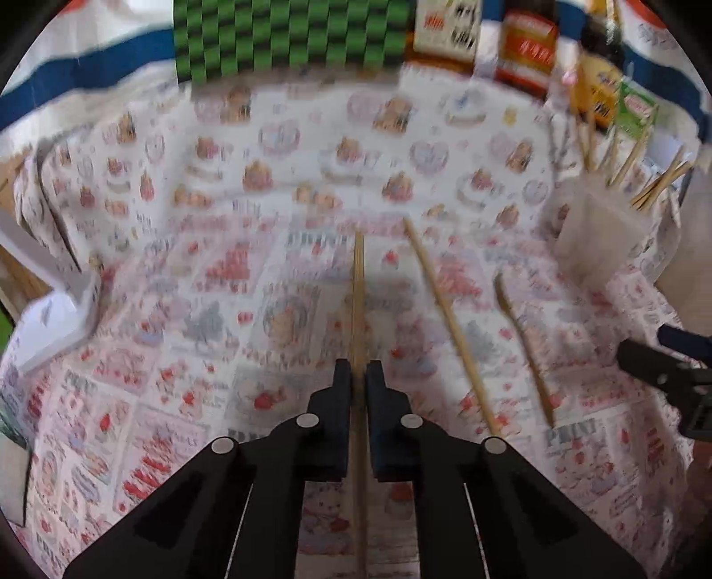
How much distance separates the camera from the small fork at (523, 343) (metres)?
The depth is 0.161 metres.
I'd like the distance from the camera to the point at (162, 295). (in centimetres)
Around 17.4 centimetres.
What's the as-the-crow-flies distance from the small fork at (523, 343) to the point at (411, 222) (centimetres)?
It's about 14.9 centimetres.
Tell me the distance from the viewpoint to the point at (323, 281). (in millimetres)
Around 191 millimetres.
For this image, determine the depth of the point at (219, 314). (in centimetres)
About 16.5 centimetres from the camera.
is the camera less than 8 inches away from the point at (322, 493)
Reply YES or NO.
YES
